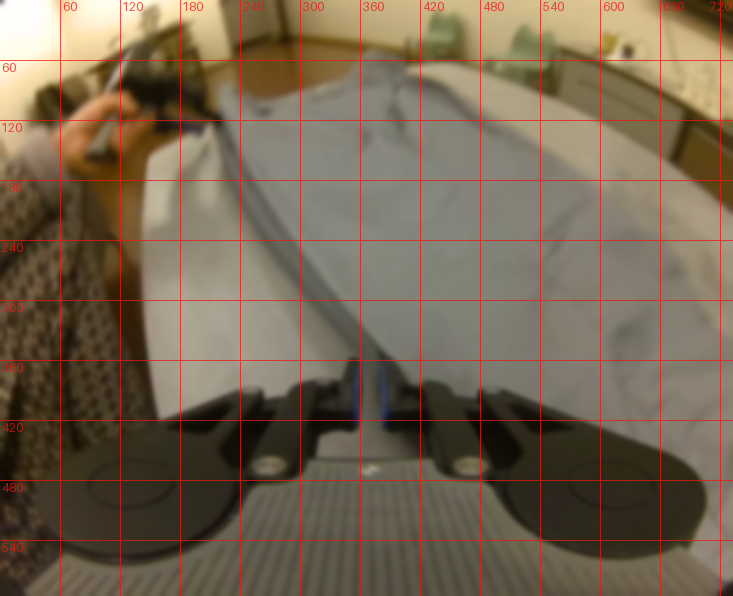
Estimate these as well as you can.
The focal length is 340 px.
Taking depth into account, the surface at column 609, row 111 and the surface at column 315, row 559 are 168 cm apart.
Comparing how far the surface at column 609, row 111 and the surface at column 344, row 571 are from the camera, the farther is the surface at column 609, row 111.
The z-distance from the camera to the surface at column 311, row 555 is 4 cm.
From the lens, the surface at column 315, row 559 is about 4 cm away.
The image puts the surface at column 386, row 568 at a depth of 4 cm.
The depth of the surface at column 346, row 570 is 4 cm.
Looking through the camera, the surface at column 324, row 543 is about 4 cm away.
